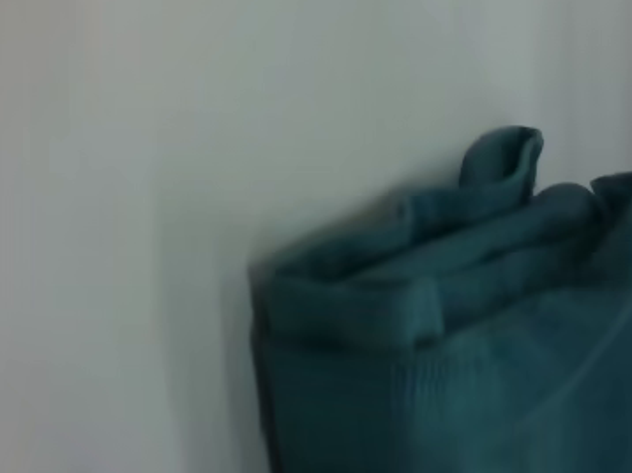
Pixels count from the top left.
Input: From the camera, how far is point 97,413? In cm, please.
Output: Roughly 16.2cm.
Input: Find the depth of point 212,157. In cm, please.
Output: Roughly 20.0cm.
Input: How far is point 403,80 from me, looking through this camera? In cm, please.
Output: Roughly 30.4cm.
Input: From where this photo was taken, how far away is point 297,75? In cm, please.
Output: Roughly 23.8cm.
